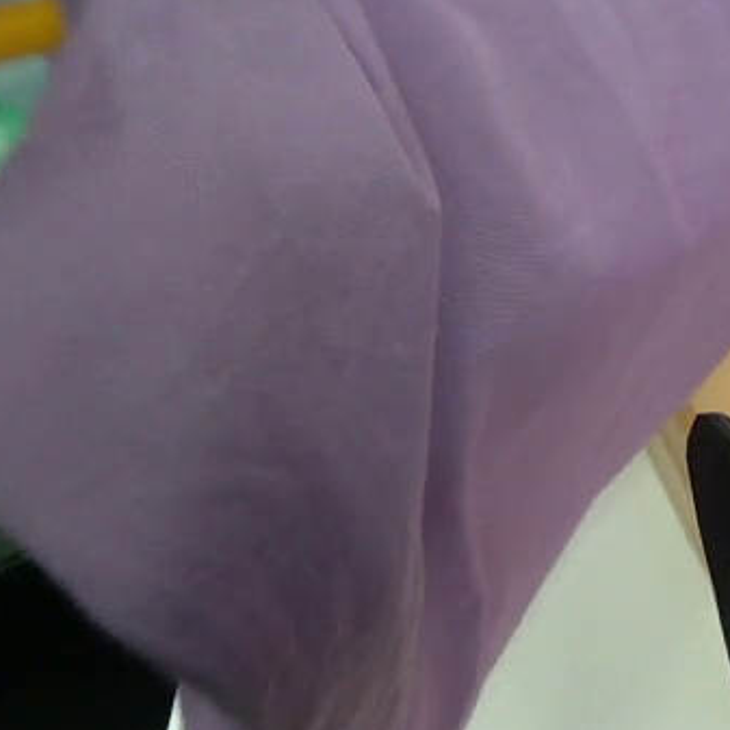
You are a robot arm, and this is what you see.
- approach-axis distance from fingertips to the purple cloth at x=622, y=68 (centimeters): 3.8
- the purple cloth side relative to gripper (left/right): right
